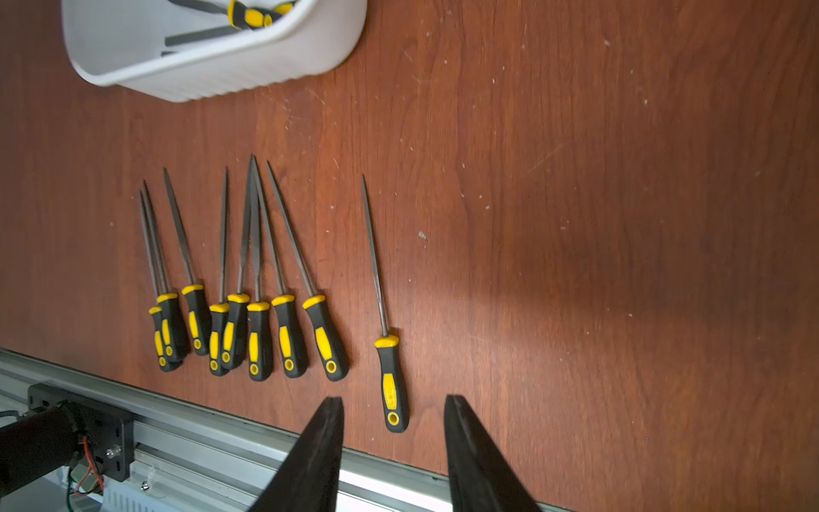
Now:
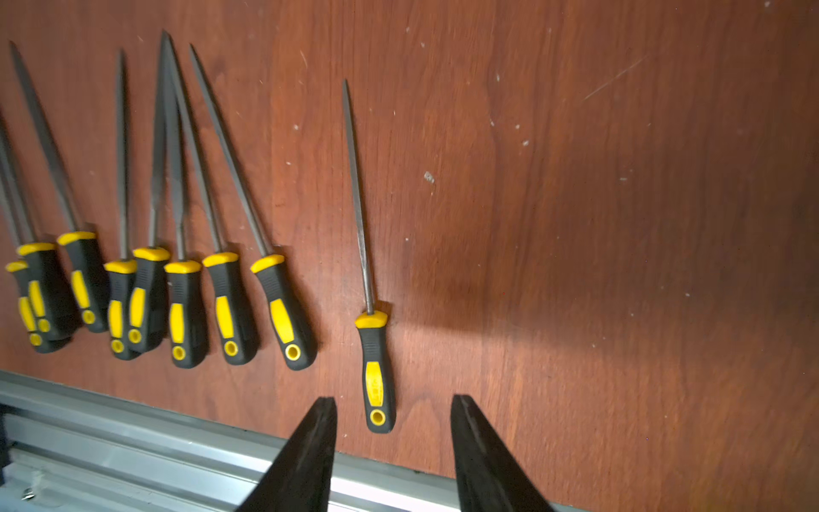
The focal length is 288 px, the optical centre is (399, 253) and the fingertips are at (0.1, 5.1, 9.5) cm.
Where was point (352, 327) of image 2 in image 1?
[373, 348]
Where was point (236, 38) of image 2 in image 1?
[295, 154]
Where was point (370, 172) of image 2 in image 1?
[382, 234]
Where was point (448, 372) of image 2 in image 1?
[448, 384]
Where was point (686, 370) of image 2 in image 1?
[642, 380]
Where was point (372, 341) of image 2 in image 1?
[387, 358]
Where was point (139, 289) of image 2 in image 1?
[230, 323]
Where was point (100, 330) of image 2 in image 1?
[204, 354]
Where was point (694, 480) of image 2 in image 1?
[671, 485]
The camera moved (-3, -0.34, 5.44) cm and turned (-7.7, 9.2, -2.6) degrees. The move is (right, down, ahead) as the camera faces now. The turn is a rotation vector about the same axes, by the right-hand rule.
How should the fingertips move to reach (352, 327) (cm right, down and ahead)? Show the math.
In image 1: (373, 348)
Lens distortion: small
Corrected for the turn = (373, 348) rotated by (7.7, -9.2, 2.6) degrees = (324, 306)
Disparity in x = 324 - 352 = -28 px
Pixels from centre = 324 - 399 = -75 px
Depth = (focal length * move right - pixels from centre * move ahead) / disparity = (288 * (-3) - (-75) * 5.44) / (-28) = (-864 - (-408)) / (-28) = -456 / (-28) = 16.3 cm
Right of the camera: about -2.6 cm
Down from the camera: about 3.9 cm
Offset = (right, down, depth) - fingertips = (-2.6, 3.9, 16.3) - (0.1, 5.1, 9.5) = (-2.7, -1.2, 6.8) cm
Between the fingers? no
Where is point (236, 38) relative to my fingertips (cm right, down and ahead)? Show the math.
In image 1: (295, 154)
Lens distortion: small
Corrected for the turn = (295, 154) rotated by (7.7, -9.2, 2.6) degrees = (237, 92)
Disparity in y = 92 - 38 = 54 px
Pixels from centre = 92 - 253 = -161 px
Depth = (focal length * move down - pixels from centre * move ahead) / disparity = (288 * (-0.34) - (-161) * 5.44) / 54 = (-97.92 - (-875.84)) / 54 = 777.92 / 54 = 14.4 cm
Right of the camera: about -8.1 cm
Down from the camera: about -10.1 cm
Offset = (right, down, depth) - fingertips = (-8.1, -10.1, 14.4) - (0.1, 5.1, 9.5) = (-8.2, -15.2, 4.9) cm
Between the fingers? no
